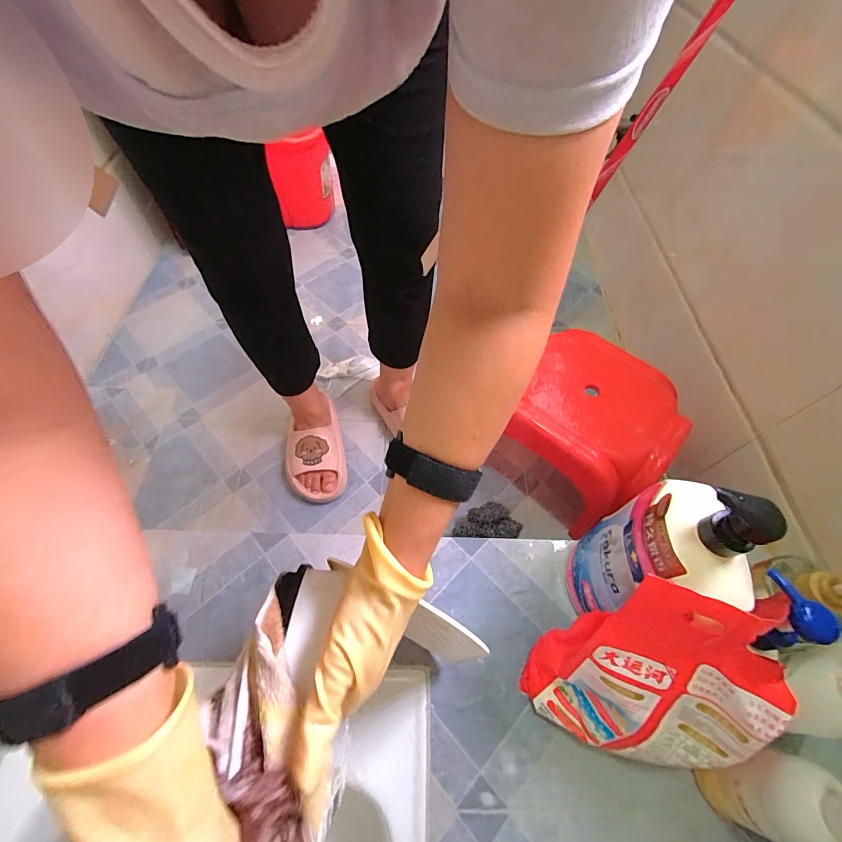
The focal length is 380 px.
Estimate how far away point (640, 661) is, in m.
0.308
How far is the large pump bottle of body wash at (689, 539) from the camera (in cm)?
41.3
